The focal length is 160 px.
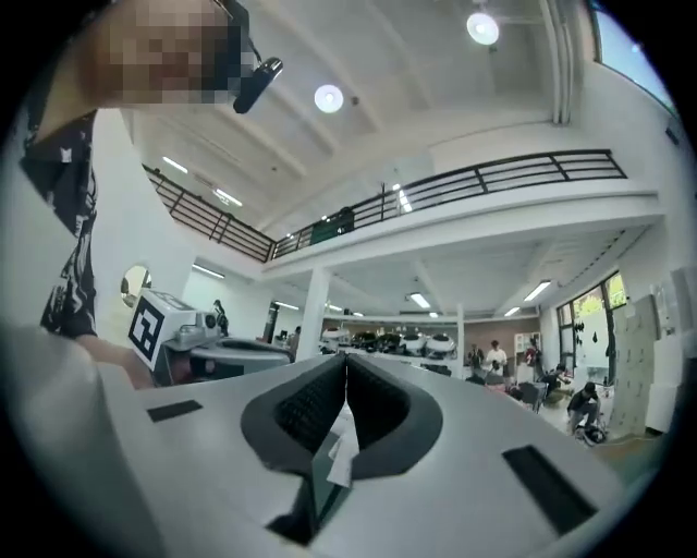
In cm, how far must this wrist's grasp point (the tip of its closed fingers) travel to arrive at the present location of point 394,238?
230.2

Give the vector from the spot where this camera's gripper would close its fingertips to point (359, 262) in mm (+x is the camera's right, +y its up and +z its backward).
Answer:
(213, 244, -2475)

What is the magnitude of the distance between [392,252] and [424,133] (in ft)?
10.664

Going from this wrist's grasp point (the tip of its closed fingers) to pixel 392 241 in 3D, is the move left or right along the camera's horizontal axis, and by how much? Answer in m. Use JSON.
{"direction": "right", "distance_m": 0.648}

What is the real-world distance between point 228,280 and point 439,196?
240.34 inches

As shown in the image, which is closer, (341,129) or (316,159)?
(341,129)

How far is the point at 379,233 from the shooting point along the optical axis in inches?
91.29

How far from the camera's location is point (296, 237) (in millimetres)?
4667

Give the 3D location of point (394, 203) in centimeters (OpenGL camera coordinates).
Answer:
(86.3, 127.8, -277.1)

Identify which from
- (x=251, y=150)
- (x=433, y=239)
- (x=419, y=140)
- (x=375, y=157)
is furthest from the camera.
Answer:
(x=251, y=150)

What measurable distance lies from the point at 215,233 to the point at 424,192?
5.120 m

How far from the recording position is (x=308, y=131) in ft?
13.450

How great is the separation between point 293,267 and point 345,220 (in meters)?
1.553

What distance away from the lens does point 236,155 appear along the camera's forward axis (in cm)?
471.0

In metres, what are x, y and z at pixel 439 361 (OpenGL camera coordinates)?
(0.918, -0.864, -1.398)

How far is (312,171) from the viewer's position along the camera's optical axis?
213.66 inches

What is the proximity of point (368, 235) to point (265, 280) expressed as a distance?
3390mm

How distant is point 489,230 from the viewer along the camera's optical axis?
4.845 ft

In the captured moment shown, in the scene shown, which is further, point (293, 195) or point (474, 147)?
point (293, 195)

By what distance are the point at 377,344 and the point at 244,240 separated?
14.880 feet

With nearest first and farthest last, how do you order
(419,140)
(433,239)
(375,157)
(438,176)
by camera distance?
(433,239) < (438,176) < (419,140) < (375,157)

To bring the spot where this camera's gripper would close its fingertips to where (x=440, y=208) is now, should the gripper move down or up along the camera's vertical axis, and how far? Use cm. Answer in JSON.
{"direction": "up", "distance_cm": 88.1}

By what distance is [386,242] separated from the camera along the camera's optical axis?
90.53 inches

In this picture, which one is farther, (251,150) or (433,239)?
(251,150)

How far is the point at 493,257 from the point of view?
2249 millimetres

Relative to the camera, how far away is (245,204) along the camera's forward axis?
6810 millimetres

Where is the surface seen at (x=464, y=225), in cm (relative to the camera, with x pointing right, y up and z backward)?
(139.8, 58.4, -167.4)
